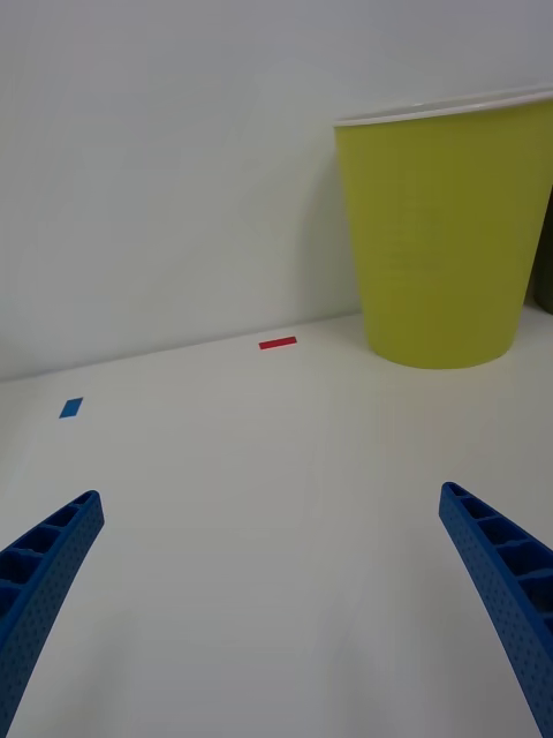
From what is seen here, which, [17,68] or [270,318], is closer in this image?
[17,68]

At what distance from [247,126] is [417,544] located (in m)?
0.430

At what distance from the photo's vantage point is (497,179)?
344 millimetres

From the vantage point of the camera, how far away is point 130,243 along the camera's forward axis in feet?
1.708

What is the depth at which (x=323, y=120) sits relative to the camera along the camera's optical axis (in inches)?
18.89

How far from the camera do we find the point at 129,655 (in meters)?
0.251

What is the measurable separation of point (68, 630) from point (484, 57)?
2.062 ft

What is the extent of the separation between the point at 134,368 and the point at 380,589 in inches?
16.09

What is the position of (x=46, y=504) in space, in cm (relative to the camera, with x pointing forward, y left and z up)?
(37.5, 19.0, -11.1)

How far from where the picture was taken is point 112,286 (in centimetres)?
54.4

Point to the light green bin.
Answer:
[451, 236]

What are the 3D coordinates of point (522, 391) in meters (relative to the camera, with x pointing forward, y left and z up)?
(0.401, -0.221, -0.018)

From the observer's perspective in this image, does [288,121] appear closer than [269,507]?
No

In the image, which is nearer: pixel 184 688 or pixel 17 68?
pixel 184 688

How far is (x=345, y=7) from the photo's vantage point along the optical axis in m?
0.437

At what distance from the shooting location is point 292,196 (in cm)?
51.4

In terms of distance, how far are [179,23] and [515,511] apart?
1.658 feet

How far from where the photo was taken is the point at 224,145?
0.480 meters
